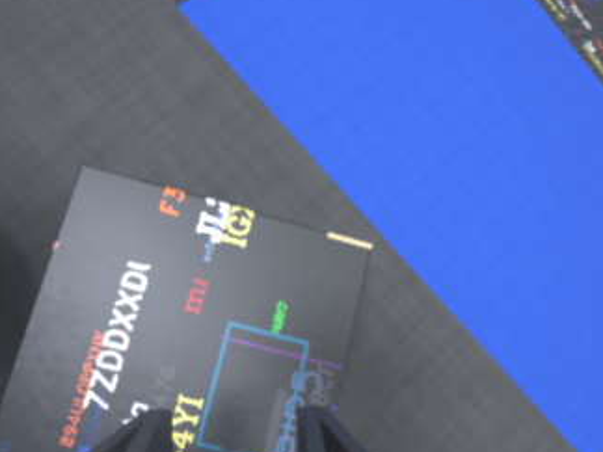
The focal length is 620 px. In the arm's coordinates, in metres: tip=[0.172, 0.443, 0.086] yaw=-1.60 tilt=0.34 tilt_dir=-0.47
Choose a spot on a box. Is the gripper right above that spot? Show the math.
Box: at (188, 346)
Going straight down, the gripper lands at: (214, 391)
Offset right in the picture ≈ -0.009 m
Offset up in the picture ≈ 0.016 m
Picture right, in the arm's axes = (cos(yaw), sin(yaw)) = (cos(-1.60), sin(-1.60)) = (-0.029, -1.000)
Picture up, in the arm's axes = (-sin(yaw), cos(yaw)) = (1.000, -0.029)
Move = offset right × picture right + offset up × picture up = -0.009 × (-0.029, -1.000) + 0.016 × (1.000, -0.029) = (0.016, 0.009) m
Goal = tip + move = (0.172, 0.443) + (0.016, 0.009) = (0.188, 0.452) m
Distance to move = √(0.016² + 0.009²) = 0.018 m
Lined up (within 0.02 m)? 0.018 < 0.02, so yes
